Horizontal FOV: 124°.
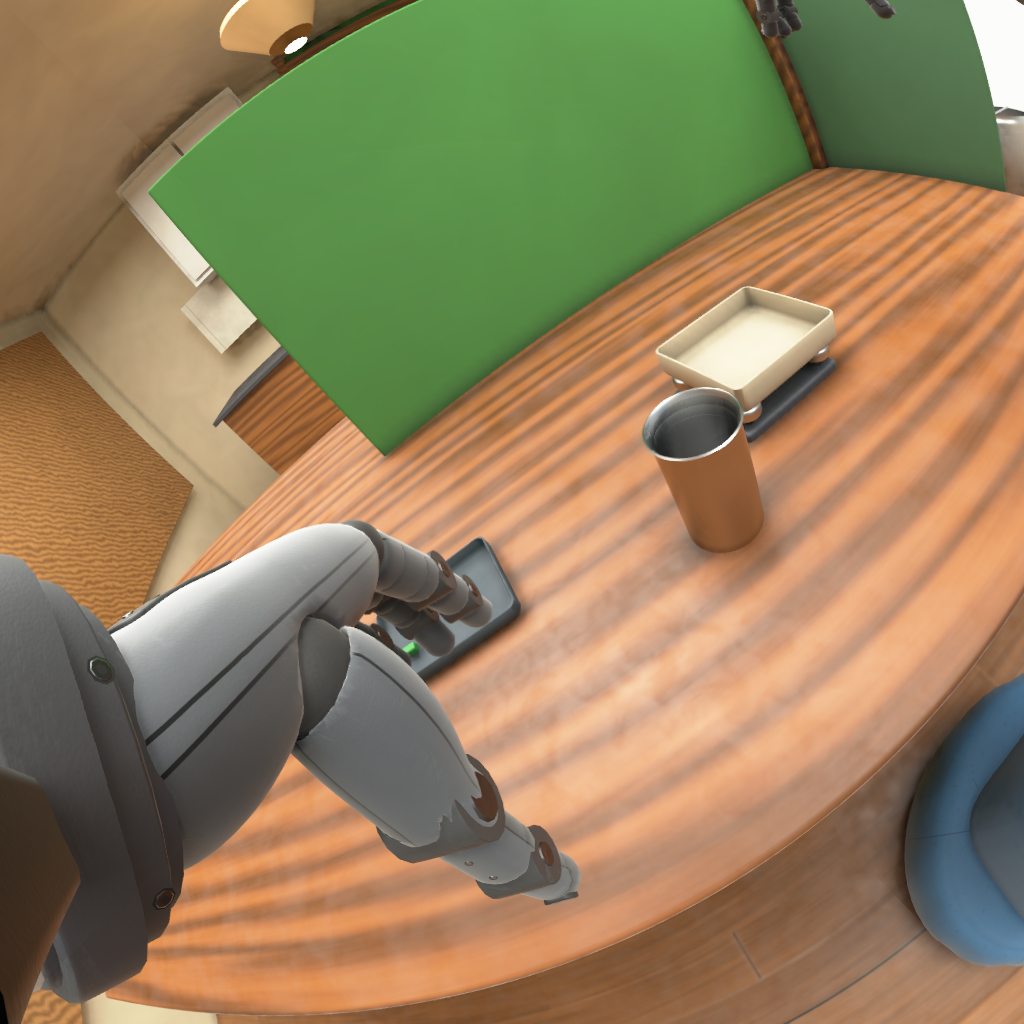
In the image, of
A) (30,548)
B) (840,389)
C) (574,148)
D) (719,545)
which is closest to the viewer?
(719,545)

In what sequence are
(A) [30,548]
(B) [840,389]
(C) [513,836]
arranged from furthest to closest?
(A) [30,548]
(B) [840,389]
(C) [513,836]

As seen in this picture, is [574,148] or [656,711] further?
[574,148]

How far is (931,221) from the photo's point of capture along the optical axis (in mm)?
418

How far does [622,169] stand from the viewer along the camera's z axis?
645 millimetres

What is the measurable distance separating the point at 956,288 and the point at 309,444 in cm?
287.3

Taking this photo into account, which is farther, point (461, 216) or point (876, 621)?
point (461, 216)

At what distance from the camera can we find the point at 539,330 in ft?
2.512

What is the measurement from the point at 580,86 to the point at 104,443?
135.73 inches

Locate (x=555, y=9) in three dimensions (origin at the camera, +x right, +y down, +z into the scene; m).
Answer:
(0.070, -0.813, 0.449)

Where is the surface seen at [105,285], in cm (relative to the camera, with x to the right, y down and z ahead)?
(-316.0, -176.1, 240.1)

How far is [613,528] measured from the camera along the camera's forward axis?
420 millimetres

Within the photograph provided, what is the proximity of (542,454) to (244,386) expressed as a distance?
104.37 inches

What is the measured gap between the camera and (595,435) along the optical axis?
0.520 m

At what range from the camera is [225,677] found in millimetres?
55

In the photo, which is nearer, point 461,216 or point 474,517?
point 474,517

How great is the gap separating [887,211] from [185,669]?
94.7 cm

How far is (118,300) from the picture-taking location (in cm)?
251.3

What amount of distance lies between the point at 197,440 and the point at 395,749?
425.9 centimetres

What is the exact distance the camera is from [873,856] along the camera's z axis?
549 millimetres

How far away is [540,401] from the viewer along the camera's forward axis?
2.072 ft

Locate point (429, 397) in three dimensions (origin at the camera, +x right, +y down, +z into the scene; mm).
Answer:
(-138, -191, 766)

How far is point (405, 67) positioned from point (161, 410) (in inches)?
150.26
